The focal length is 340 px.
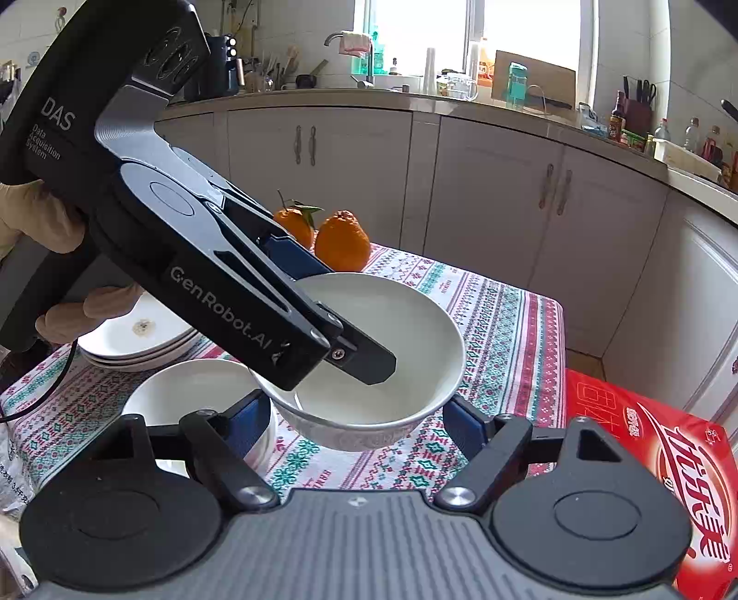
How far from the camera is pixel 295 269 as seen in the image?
0.20m

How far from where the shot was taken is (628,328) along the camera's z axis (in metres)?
0.88

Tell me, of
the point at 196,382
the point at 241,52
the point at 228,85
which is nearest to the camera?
the point at 196,382

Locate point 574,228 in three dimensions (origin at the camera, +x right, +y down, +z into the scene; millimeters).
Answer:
(670, -273, 885)

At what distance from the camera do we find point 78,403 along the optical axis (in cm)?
26.7

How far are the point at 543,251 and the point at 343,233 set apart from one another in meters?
0.80

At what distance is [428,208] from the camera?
106.4 centimetres

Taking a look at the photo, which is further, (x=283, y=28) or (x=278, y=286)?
(x=283, y=28)

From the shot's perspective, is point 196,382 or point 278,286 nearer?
point 278,286

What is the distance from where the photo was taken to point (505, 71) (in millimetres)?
1025

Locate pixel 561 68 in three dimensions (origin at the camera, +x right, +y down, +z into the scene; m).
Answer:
(0.841, -1.025, 0.944)

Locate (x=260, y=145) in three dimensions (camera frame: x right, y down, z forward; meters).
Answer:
(-0.370, -0.657, 1.163)

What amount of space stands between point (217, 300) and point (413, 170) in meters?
1.06

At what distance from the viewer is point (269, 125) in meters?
1.10

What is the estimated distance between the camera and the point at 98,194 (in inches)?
2.99

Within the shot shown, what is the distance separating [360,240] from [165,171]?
37.5 cm

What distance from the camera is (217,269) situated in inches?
3.26

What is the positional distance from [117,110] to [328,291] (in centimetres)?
14.8

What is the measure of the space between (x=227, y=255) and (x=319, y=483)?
20.9 cm

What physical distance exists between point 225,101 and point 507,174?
1074mm

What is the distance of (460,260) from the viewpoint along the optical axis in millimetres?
1111

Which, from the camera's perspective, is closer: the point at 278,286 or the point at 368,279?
the point at 278,286

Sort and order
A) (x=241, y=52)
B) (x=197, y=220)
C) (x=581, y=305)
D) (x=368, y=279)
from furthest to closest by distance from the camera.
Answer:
(x=241, y=52) → (x=581, y=305) → (x=368, y=279) → (x=197, y=220)
